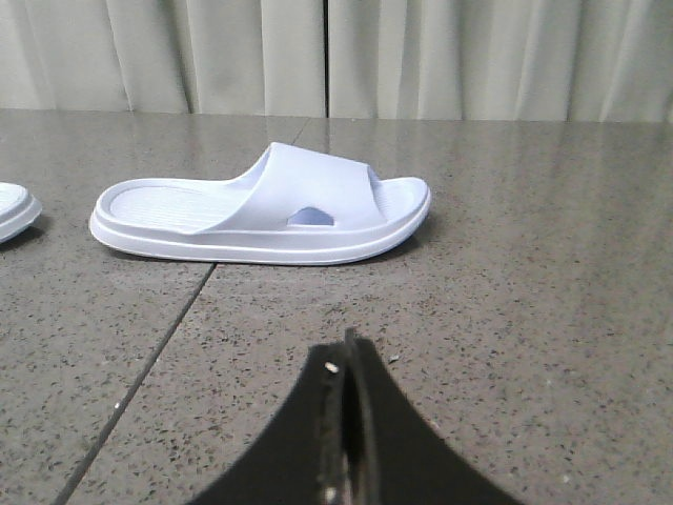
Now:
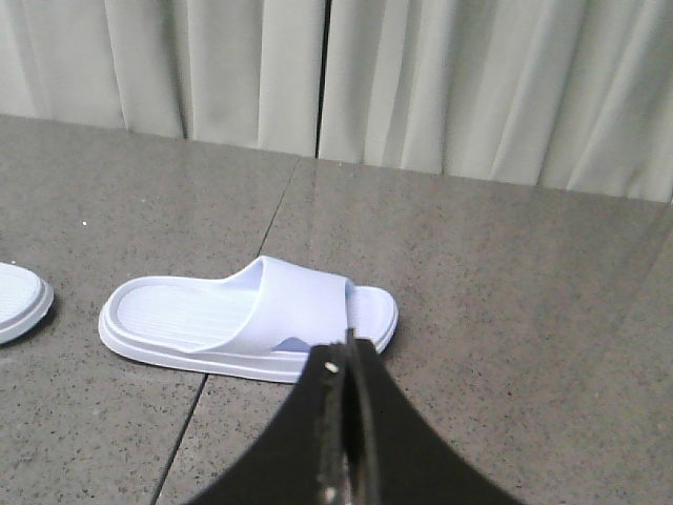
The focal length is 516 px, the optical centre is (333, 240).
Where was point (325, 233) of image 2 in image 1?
hidden
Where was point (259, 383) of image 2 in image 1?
[276, 267]
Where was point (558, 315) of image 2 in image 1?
[617, 203]
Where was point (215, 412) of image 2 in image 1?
[225, 293]
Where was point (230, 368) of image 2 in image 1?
[241, 252]
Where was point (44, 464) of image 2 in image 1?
[17, 341]
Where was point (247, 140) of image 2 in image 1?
[254, 108]
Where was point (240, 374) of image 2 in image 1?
[253, 258]
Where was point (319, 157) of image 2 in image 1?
[330, 116]
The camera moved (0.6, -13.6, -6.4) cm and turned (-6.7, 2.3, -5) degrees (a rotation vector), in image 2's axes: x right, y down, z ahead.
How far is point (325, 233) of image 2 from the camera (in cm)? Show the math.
Match in image 1: hidden, so can't triangulate
Depth ≈ 59.6 cm
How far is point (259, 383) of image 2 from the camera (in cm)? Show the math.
Match in image 1: (276, 267)
Lens distortion: small
With the camera's turn undone = (276, 267) rotated by (6.7, -2.3, 5) degrees = (255, 201)
Disparity in y = 201 - 383 = -182 px
Pixels from centre = 201 - 240 = -39 px
Depth = (focal length · move down - pixels from centre · move ahead) / disparity = (516 · (-13.6) - (-39) · (-6.4)) / (-182) = (-7017.6 - 249.6) / (-182) = -7267.2 / (-182) = 39.9 cm
